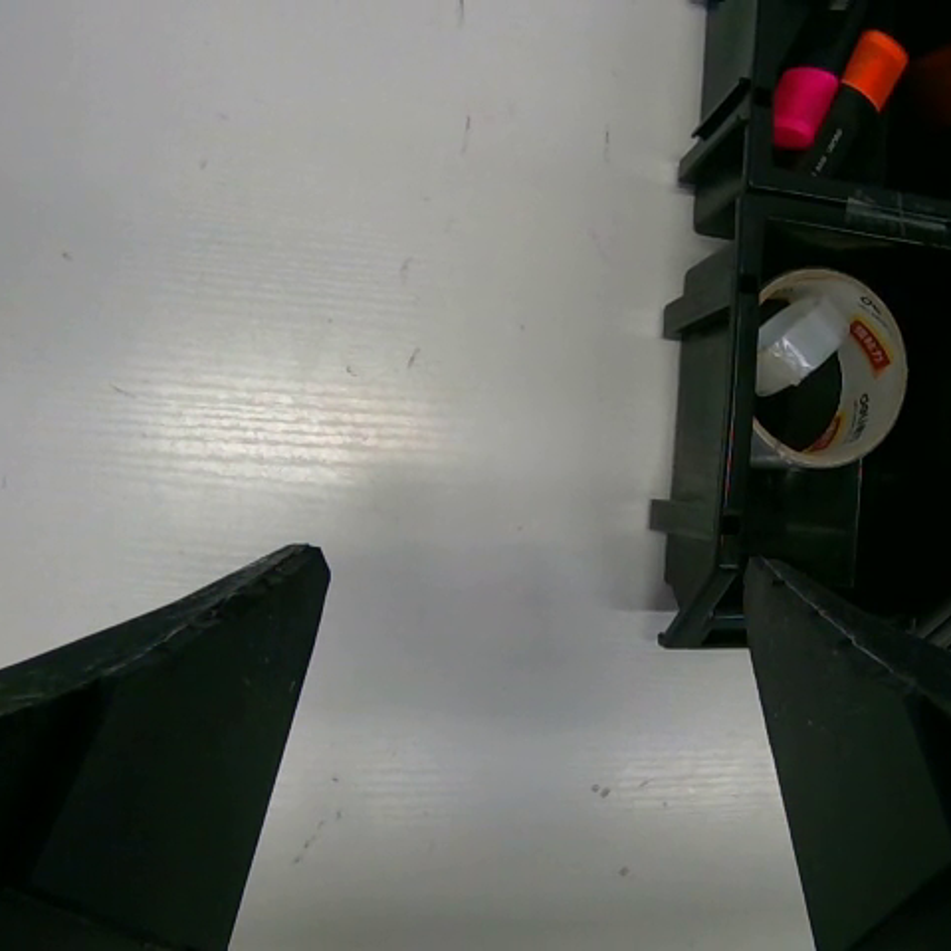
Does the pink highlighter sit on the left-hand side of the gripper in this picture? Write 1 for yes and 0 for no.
0
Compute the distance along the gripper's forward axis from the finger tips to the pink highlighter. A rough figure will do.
0.30 m
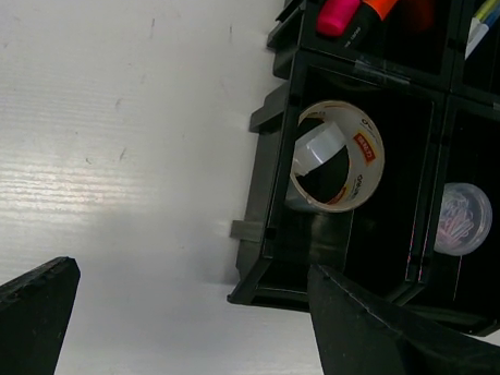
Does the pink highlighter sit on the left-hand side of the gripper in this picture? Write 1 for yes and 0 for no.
0
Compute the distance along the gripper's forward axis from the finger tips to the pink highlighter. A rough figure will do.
0.28 m
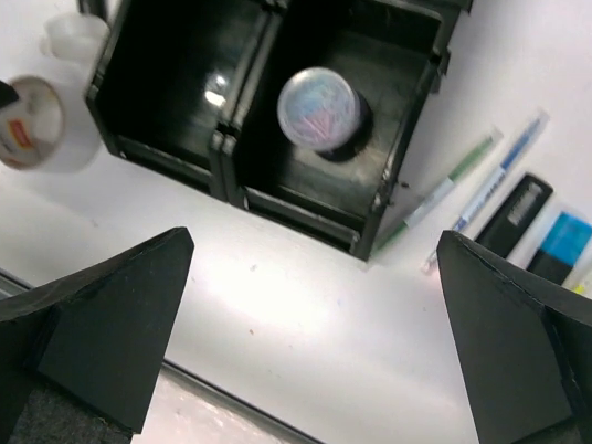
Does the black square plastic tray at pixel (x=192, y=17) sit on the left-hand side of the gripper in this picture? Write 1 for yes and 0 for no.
1
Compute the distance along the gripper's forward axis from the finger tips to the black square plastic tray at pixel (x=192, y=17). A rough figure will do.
0.28 m
